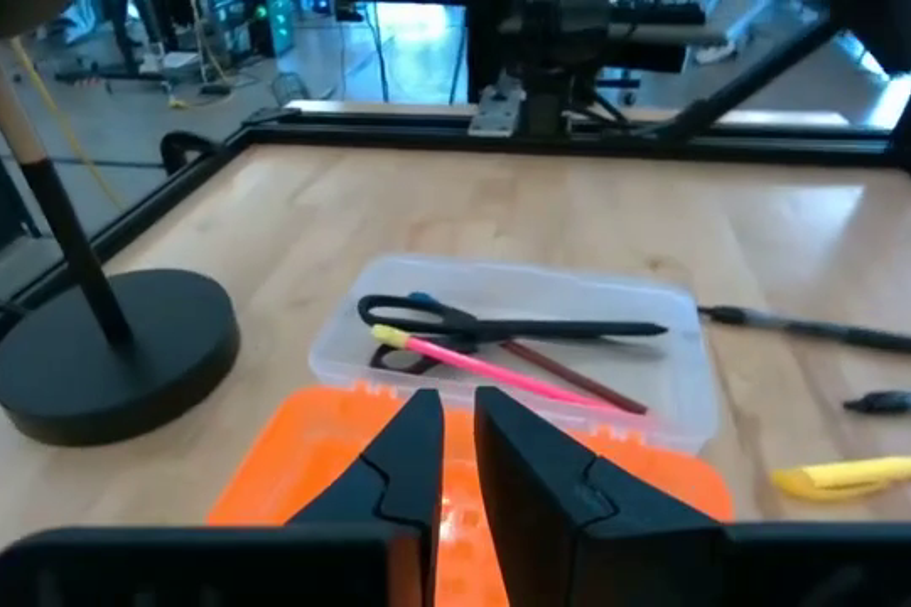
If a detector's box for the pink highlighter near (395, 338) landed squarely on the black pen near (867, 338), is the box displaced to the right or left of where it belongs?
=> right
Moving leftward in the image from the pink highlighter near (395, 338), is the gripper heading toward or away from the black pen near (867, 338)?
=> away from
